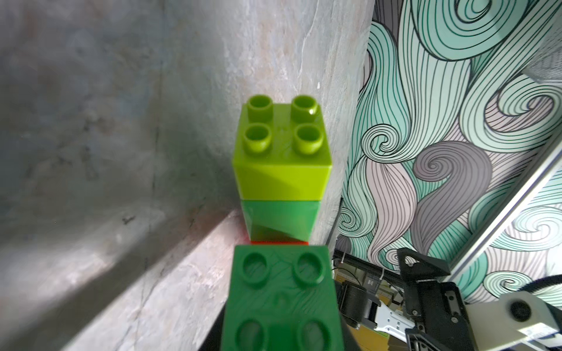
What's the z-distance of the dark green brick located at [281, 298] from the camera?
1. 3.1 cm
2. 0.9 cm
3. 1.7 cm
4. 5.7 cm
4

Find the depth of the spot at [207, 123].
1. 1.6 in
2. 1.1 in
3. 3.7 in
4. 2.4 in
3

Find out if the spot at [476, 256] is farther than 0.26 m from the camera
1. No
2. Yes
2

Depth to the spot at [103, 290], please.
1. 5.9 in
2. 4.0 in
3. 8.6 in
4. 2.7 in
4

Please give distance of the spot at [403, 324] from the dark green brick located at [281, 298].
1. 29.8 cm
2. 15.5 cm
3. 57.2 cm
3

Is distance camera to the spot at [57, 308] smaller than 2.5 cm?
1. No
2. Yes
1

